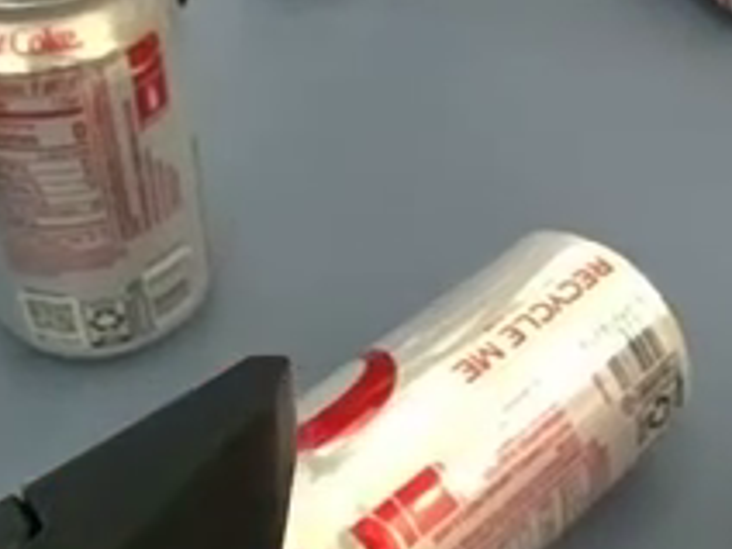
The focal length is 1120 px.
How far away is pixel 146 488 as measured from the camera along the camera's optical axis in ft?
0.256

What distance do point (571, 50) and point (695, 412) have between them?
185mm

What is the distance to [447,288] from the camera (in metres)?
0.358

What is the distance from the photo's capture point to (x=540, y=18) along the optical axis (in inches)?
18.39

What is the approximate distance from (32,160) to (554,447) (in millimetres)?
143

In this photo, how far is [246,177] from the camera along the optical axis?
0.394 m

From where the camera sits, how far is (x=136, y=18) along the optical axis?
27.1 cm

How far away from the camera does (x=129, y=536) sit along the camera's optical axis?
71 mm

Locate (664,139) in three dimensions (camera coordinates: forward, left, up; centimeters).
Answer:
(40.9, -11.3, 5.1)

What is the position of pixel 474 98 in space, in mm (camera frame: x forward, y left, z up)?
(427, -43, 68)

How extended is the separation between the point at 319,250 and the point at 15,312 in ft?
0.313

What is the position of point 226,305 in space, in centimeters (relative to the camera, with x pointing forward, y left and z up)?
(35.2, 4.2, -0.9)

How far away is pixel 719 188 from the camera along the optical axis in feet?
1.282

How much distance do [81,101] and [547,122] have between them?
200 millimetres

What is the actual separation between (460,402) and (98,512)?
0.590 ft

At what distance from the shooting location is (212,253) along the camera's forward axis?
0.368m

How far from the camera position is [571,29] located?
1.512ft
